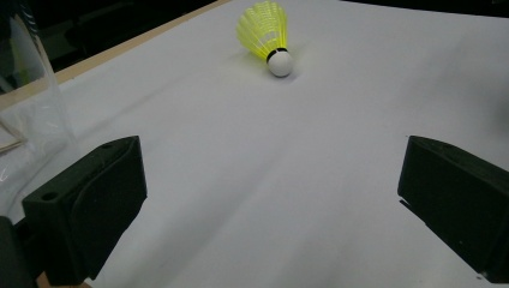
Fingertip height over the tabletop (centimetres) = 7.1
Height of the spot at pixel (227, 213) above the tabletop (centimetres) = 0.0
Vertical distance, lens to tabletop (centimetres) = 15.8
